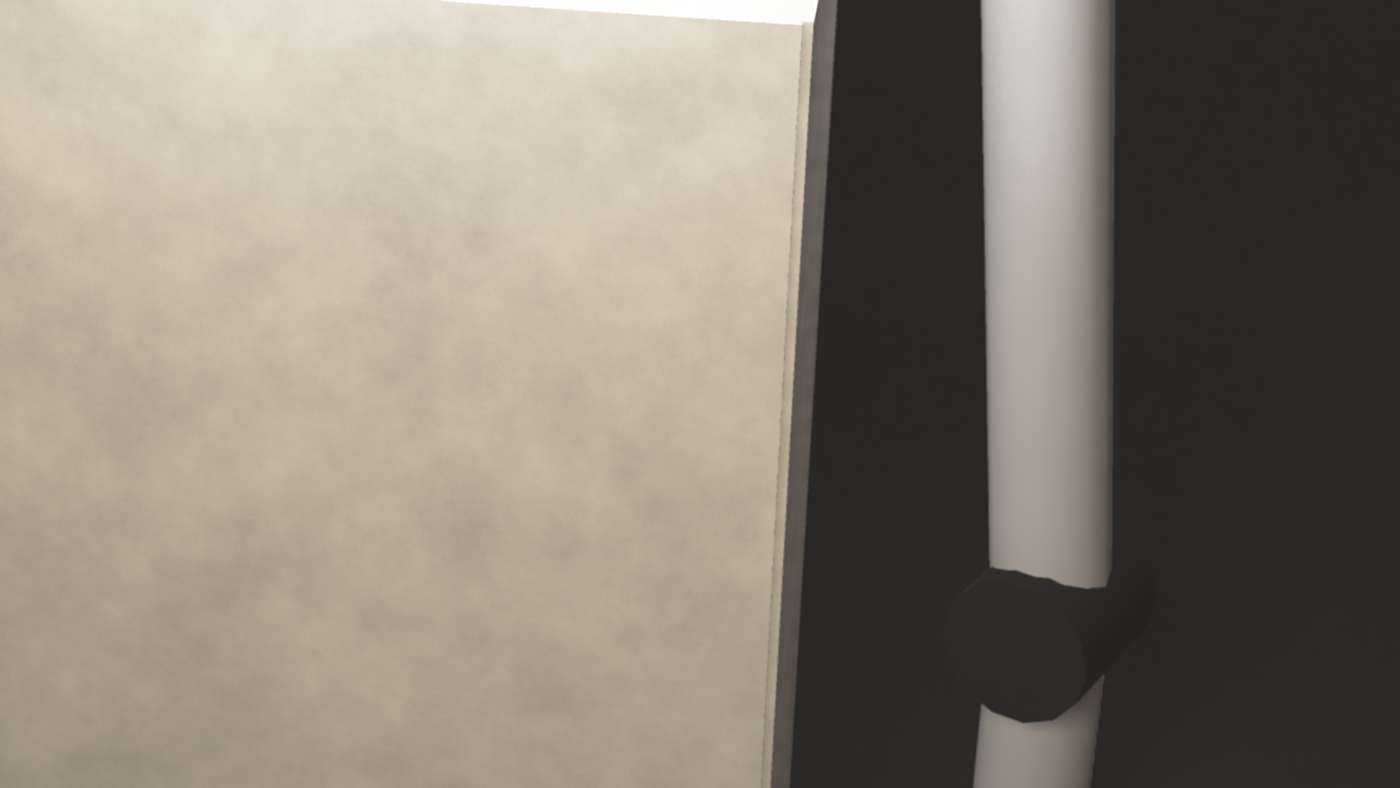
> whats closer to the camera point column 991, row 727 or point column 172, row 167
Point column 172, row 167
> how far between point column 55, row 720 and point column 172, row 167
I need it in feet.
Approx. 1.1 ft
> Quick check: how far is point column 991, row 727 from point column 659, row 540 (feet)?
Approx. 1.2 ft
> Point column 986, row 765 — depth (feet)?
Approx. 5.4 ft
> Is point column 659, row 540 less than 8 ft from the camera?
Yes
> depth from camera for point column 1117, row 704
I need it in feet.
Approx. 6.2 ft
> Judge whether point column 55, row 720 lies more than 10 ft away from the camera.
No
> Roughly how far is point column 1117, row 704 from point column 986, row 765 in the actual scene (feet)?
Approx. 0.9 ft
